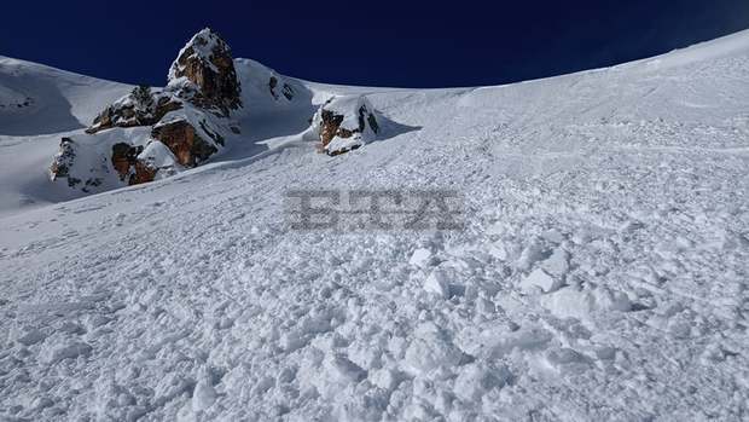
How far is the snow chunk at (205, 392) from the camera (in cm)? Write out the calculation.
Opposite edges: (208, 377), (200, 411)
Actual size ≈ 35.9 cm
Apparent size = sqrt((208 - 200)^2 + (411 - 377)^2) = 35 px
Focal length ≈ 390 px
Distance = focal length * actual size / apparent size = 390 * 35.9 / 35 = 400.0 cm
